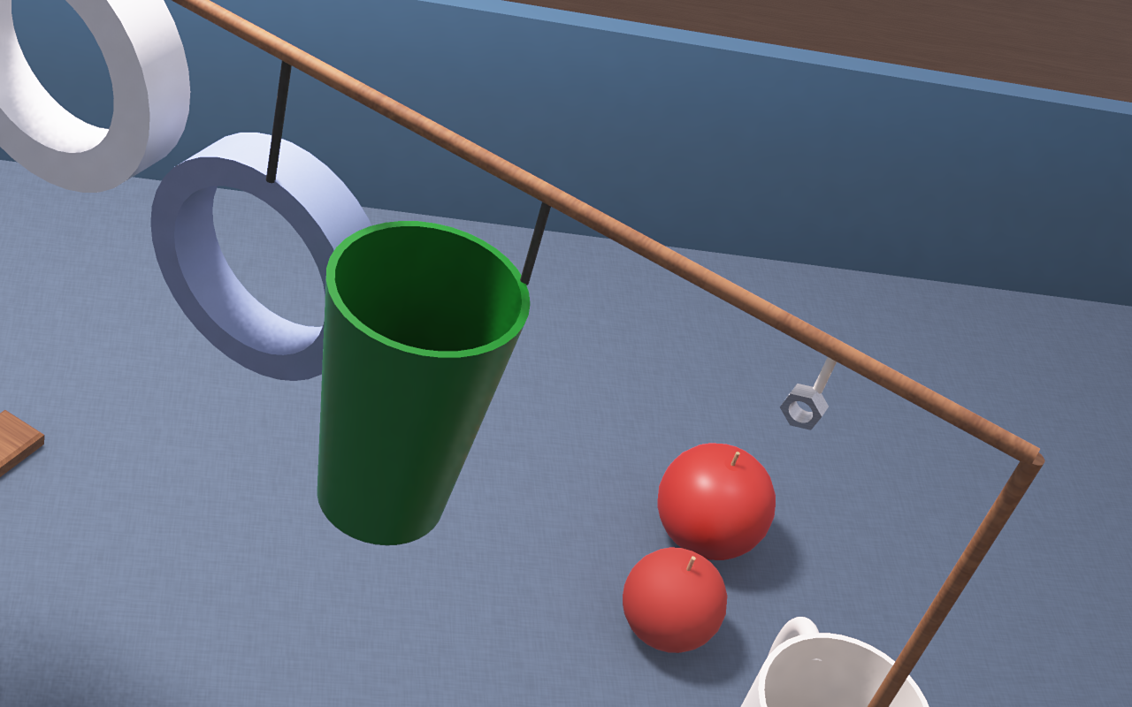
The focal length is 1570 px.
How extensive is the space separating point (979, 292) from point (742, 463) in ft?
1.31

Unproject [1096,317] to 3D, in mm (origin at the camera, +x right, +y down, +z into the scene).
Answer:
(430, -29, 1270)

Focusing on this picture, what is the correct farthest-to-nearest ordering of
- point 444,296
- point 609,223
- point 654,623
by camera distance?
point 654,623 > point 444,296 > point 609,223

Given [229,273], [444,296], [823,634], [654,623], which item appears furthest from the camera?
[654,623]

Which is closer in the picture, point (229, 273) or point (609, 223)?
point (609, 223)

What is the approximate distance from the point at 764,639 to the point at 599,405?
0.20 metres

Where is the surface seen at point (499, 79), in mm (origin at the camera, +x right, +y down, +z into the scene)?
(-52, -216, 1229)

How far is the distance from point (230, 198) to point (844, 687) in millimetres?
567

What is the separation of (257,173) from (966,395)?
2.305 ft

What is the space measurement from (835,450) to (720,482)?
171 mm

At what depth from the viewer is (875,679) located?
2.644 feet

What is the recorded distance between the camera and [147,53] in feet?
1.97

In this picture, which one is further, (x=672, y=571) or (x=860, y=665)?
(x=672, y=571)

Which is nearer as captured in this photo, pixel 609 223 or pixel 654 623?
pixel 609 223

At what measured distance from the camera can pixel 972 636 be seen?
978 mm

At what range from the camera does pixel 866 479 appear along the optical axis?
106.2 centimetres

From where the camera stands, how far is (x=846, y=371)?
3.748ft

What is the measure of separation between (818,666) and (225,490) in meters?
0.36

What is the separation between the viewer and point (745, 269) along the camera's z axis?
1205 millimetres

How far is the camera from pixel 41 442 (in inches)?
35.81

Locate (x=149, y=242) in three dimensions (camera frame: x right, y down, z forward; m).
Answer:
(-0.284, -0.076, 1.067)

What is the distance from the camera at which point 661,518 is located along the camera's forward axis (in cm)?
96.0

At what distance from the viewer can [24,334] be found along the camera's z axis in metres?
0.98
